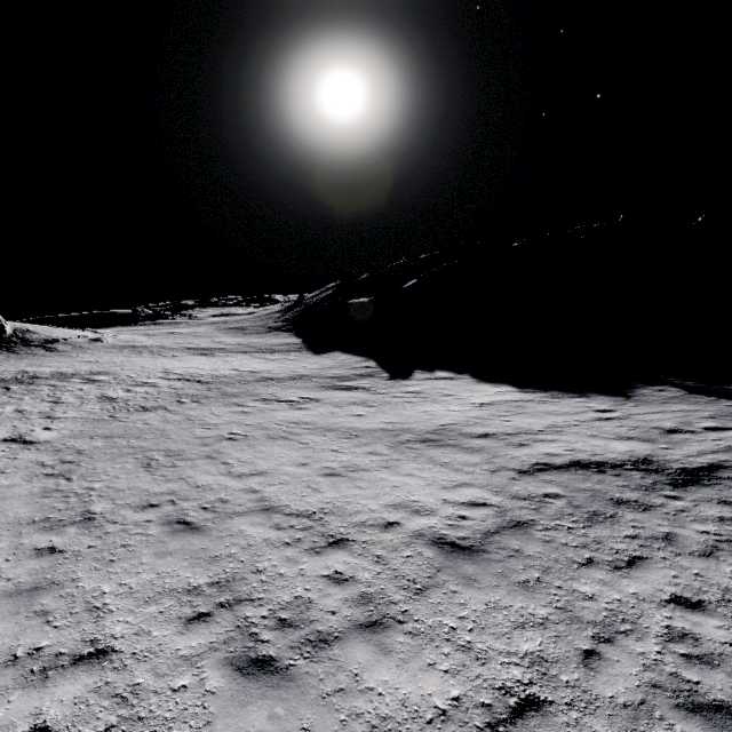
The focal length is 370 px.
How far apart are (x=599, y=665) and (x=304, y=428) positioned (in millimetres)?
11572

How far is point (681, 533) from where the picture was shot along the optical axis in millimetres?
7742

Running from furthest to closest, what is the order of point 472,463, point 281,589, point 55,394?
point 55,394 > point 472,463 > point 281,589

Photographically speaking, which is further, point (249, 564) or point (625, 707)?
point (249, 564)

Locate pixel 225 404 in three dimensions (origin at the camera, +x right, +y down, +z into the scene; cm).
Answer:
(-706, 193, 1844)

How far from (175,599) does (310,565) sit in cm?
231

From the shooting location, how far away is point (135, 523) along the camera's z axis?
27.1 ft

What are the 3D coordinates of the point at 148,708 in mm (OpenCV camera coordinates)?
(-2684, 4219, 4508)

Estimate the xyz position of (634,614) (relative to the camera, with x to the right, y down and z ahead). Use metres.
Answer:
(4.31, 4.00, 5.88)

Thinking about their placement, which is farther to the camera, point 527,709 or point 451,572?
point 451,572

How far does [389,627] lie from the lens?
570cm

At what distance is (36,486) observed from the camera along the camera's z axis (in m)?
9.84

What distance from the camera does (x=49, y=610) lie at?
19.4ft

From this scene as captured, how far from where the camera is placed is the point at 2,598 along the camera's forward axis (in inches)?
241

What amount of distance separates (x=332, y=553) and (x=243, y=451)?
249 inches

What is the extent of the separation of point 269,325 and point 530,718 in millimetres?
60114

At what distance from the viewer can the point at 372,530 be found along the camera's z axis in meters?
8.16

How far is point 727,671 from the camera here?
16.2 feet

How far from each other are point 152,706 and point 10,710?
1.69 m

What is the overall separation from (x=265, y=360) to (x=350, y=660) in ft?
95.0

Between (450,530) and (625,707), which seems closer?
(625,707)

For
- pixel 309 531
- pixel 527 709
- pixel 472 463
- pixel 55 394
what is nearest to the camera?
pixel 527 709

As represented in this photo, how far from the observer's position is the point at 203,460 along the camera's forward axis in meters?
11.8
